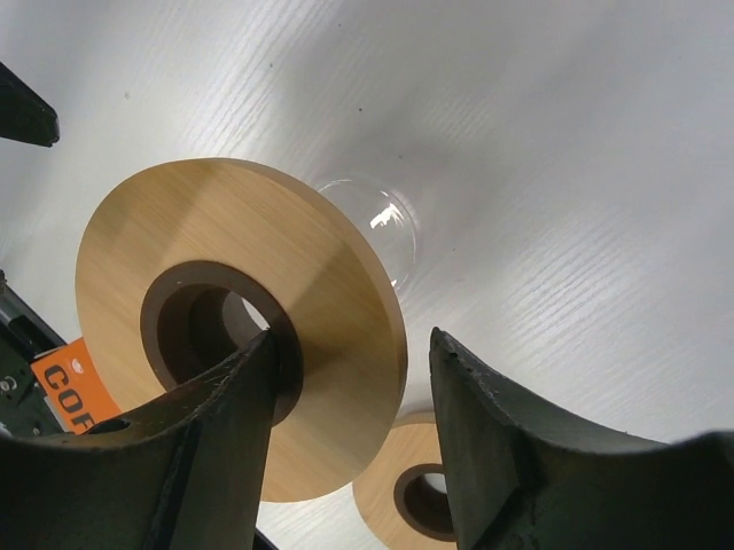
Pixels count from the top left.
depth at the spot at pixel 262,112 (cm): 26.7
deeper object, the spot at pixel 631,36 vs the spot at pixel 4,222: spot at pixel 4,222
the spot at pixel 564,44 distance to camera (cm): 21.1
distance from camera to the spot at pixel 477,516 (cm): 8.9
